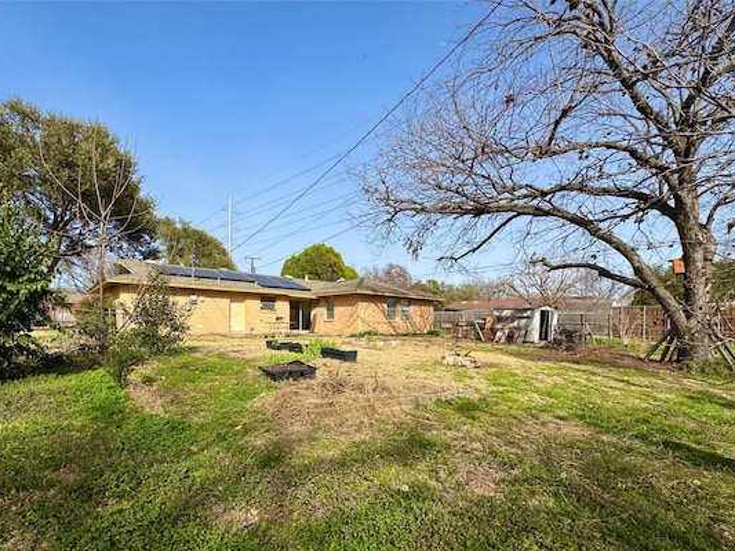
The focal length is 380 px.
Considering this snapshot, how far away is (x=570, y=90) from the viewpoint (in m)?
2.58

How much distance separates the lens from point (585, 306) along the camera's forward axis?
26612 millimetres

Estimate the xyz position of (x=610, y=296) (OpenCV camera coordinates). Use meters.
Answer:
(16.94, 1.51, 27.14)

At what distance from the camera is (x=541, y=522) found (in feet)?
8.19

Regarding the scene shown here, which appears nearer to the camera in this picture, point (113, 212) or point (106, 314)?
point (106, 314)

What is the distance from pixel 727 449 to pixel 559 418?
1557mm

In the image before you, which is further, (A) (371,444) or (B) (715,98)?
(A) (371,444)

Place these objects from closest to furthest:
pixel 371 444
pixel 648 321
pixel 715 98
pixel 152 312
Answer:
pixel 715 98 → pixel 371 444 → pixel 152 312 → pixel 648 321

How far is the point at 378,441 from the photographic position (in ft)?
12.5

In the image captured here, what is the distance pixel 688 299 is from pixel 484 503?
880 cm

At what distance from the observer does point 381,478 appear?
3017mm

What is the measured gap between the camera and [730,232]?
2395mm

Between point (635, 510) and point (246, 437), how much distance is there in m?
3.29

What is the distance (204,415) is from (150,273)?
651cm

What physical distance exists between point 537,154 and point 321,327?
58.3ft

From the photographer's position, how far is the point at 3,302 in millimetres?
5529

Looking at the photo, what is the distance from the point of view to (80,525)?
2288 millimetres

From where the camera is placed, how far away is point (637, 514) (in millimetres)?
2641

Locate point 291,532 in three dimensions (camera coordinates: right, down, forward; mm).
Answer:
(-465, 1566, 2303)

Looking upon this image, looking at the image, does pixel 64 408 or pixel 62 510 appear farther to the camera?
pixel 64 408

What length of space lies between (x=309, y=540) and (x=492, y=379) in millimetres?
6006

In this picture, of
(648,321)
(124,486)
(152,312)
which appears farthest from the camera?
(648,321)

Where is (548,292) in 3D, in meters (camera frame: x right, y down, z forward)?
(9.83, 0.95, 21.07)
